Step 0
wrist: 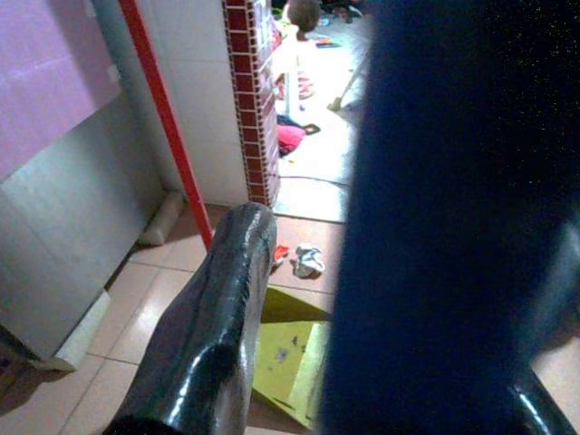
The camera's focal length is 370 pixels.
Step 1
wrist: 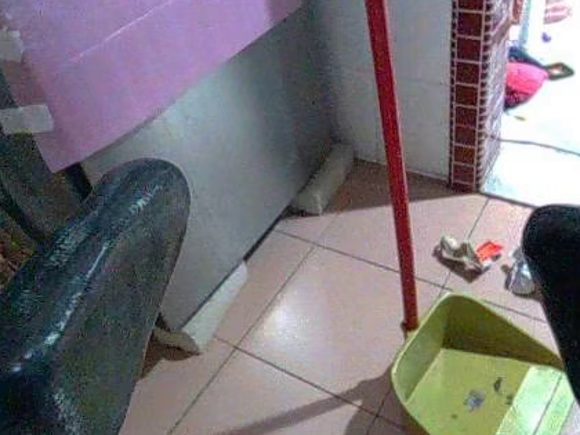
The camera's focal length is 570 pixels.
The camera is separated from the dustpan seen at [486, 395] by 921 millimeters.
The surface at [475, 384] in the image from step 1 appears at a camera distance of 938 millimeters.
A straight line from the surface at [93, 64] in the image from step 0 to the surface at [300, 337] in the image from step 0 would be 809 millimeters long.
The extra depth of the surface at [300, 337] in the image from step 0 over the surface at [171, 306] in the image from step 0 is 847 millimeters.
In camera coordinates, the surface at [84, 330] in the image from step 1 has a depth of 67 millimeters.
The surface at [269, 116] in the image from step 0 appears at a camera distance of 1119 millimeters.
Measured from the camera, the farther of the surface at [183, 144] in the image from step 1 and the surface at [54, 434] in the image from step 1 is the surface at [183, 144] in the image from step 1.
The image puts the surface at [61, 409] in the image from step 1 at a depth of 64 millimeters.
